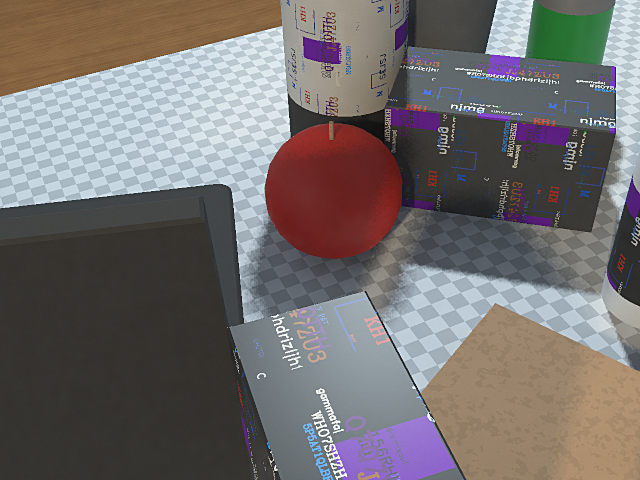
Along the camera's viewing axis, the spot at pixel (115, 231) is 19.1 centimetres out.
The camera is separated from the box located at (502, 136) by 44.0 centimetres.
The range from the camera to the spot at pixel (458, 193) is 47.3 centimetres.
The front-to-back separation from the spot at pixel (329, 410) back to the spot at pixel (434, 218) is 29.5 centimetres.
The actual distance between the spot at pixel (434, 218) and the spot at pixel (329, 410) is close to 30.7 centimetres.
The image puts the spot at pixel (167, 470) at a depth of 31.8 centimetres.
The camera is separated from the spot at pixel (530, 30) by 53.7 centimetres.
Along the camera's viewing axis, the spot at pixel (279, 400) is 19.0 centimetres out.
